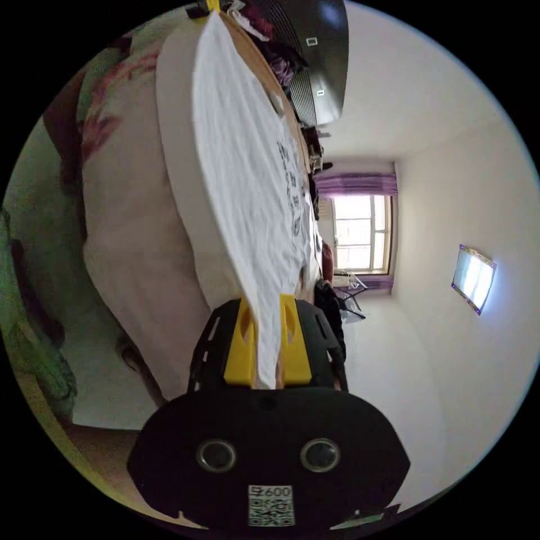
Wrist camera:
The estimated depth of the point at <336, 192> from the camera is 16.4 feet.
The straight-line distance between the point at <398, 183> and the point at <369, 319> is 16.4 feet.
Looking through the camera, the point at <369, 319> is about 15.6 feet away.
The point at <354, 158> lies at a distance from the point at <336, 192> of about 4.8 feet.
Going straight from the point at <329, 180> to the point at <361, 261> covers 11.3 feet.
